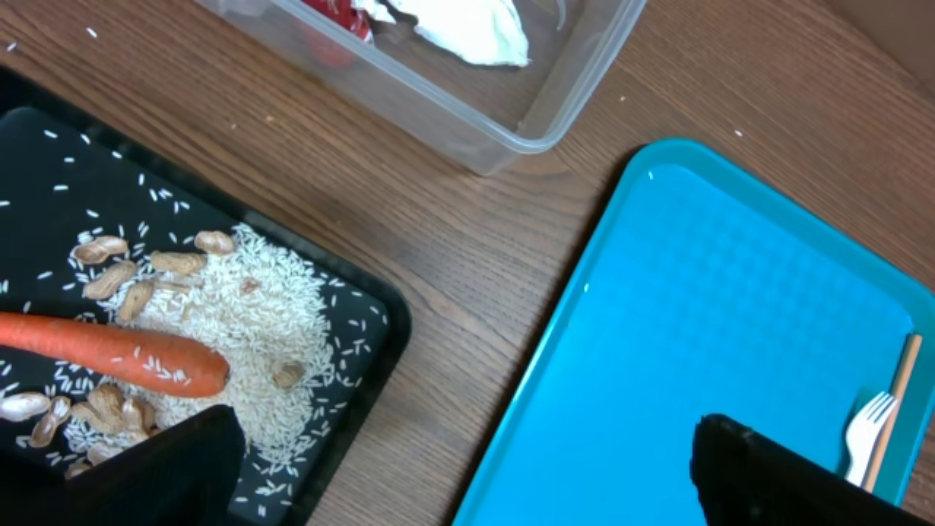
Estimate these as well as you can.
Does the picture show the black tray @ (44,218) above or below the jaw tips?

above

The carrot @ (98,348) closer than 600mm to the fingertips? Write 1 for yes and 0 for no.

1

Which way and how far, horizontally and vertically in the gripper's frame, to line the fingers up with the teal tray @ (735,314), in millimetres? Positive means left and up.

-198, -116

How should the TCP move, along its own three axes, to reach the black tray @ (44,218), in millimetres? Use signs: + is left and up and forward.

+241, -21, +179

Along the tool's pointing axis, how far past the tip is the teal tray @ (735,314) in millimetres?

229

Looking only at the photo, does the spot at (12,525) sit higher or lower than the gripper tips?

lower

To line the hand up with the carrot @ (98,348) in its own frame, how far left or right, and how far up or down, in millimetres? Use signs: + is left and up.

+198, -78

